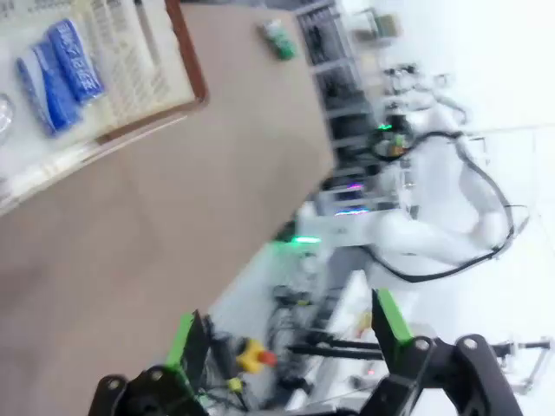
How far does the camera sit from the point at x=69, y=49? 0.31 metres
Camera distance of the point at x=468, y=389? 0.08 metres
From this vantage point, how far off is the point at x=491, y=280? 2.93 metres
What's the depth of the point at x=432, y=29 in this frame? 3.24 metres
Find the depth of the point at x=351, y=160. 2.94 metres
